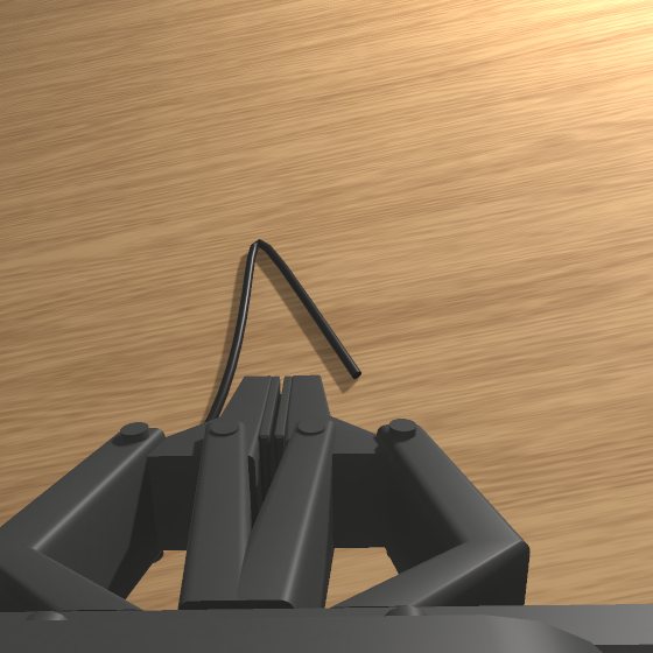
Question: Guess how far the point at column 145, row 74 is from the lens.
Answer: 0.521 metres.

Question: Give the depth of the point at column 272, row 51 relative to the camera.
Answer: 0.514 metres.

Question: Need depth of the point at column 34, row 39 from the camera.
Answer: Roughly 0.599 metres from the viewpoint.

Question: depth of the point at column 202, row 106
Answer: Close to 0.474 metres.

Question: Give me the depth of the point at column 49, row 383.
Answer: The depth is 0.320 metres.

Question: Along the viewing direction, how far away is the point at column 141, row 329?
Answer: Approximately 0.335 metres.

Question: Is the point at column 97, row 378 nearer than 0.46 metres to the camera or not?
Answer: Yep

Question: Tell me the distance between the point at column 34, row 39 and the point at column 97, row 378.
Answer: Somewhere around 0.466 metres.

